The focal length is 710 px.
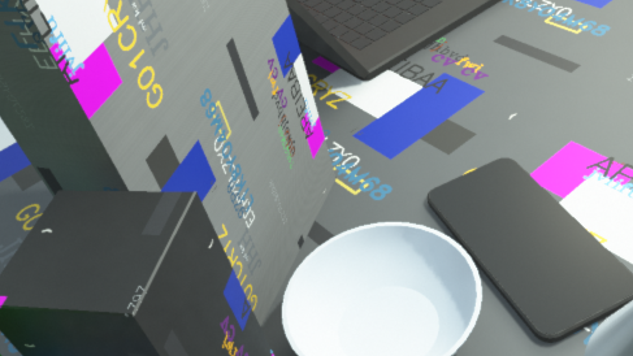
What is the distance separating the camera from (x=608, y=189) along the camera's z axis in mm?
518

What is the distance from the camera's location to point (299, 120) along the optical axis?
522 mm

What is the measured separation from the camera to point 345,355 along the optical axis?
0.46 m

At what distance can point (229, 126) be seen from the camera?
0.44 meters

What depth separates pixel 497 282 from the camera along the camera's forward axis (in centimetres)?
47.0

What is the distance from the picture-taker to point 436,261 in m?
0.48

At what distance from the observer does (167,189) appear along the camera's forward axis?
1.265ft

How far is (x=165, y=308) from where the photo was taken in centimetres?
29.2
